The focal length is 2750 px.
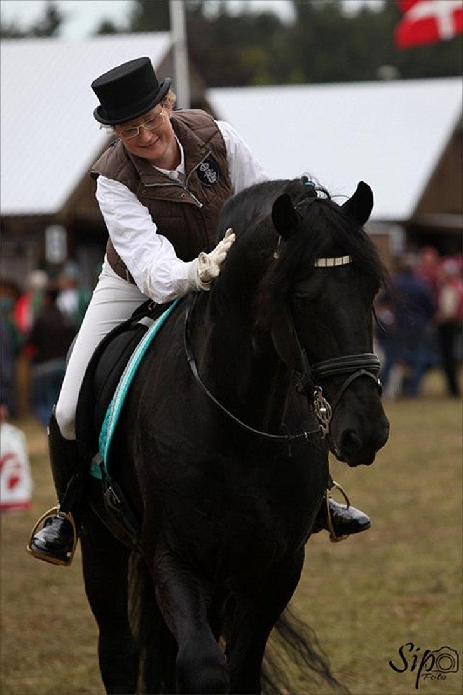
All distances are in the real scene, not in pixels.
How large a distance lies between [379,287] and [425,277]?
42222 millimetres

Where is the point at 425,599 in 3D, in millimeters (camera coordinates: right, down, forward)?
(1188, 1547, 16891)

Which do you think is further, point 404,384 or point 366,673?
point 404,384

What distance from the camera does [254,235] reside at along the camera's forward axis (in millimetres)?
8859

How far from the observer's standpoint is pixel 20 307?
4347 centimetres

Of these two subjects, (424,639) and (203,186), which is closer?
(203,186)

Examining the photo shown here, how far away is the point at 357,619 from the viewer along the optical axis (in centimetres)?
1596

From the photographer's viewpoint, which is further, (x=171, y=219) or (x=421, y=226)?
(x=421, y=226)

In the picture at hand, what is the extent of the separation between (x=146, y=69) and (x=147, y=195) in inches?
18.7

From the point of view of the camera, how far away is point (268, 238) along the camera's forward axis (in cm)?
873

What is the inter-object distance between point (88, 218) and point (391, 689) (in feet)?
129

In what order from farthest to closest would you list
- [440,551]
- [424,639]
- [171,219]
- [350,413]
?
[440,551] → [424,639] → [171,219] → [350,413]

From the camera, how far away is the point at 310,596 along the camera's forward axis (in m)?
17.5

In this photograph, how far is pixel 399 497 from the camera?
25.4 m

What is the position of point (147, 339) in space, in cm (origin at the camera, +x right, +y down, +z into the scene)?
(-32, -3, 1041)

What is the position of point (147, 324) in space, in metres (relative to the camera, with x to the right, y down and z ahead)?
(-0.33, -0.09, 10.73)

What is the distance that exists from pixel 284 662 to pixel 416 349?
33.7 meters

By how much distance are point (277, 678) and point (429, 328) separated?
35.0 meters

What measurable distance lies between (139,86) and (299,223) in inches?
70.6

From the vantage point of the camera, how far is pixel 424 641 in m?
14.6

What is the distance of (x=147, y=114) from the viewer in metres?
9.99

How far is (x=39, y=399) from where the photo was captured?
1511 inches

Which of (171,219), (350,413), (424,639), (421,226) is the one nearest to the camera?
(350,413)
